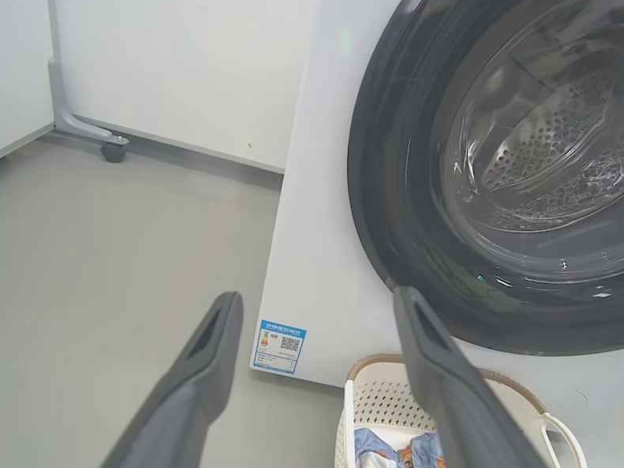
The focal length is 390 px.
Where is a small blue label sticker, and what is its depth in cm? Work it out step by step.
Location: (280, 339)
Edges: (257, 343), (300, 353)
Span in pixels = √((300 - 257)² + (353 - 343)²) = 44 px
Real span ≈ 6.2 cm
Distance = focal length · real span / span in pixels = 390 · 6.2 / 44 = 55.0 cm
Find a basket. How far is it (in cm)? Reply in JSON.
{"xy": [382, 408], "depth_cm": 56.3}
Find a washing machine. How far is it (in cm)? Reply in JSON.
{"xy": [551, 168], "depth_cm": 43.2}
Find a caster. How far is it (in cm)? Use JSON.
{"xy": [114, 151], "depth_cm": 101.4}
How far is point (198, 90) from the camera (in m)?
0.921
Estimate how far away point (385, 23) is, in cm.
33.4
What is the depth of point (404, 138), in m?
0.367
